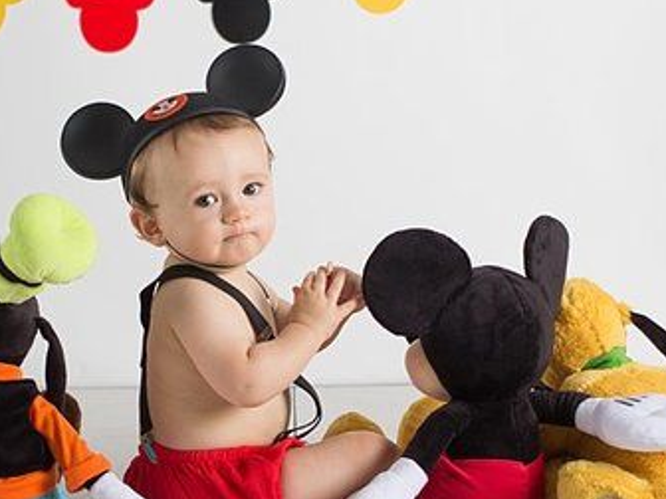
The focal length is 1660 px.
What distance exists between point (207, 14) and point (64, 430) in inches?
50.8

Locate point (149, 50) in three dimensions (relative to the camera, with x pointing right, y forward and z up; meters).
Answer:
(-0.33, 2.98, 0.36)

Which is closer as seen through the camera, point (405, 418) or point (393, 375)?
point (405, 418)

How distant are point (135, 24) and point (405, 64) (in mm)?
493

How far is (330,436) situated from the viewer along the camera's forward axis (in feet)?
6.65

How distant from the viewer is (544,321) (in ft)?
6.19

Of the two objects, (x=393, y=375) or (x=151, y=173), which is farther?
(x=393, y=375)

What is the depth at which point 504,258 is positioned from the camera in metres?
3.08

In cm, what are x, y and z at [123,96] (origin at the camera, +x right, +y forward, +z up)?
(-38, 299, 28)

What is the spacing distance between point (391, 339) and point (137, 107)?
0.63 metres

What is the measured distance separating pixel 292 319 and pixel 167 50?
3.89 feet

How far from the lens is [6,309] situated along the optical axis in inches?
72.4

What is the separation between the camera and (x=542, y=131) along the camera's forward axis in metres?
3.05

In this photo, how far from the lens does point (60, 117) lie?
9.84ft

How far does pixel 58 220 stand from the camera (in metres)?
1.77

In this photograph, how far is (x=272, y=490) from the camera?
1.88 metres

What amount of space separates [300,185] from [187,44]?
33cm

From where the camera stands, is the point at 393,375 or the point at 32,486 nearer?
the point at 32,486

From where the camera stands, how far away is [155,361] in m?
1.93

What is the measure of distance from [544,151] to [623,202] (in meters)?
0.18

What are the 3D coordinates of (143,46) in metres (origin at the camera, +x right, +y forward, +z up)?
(-0.34, 2.98, 0.37)
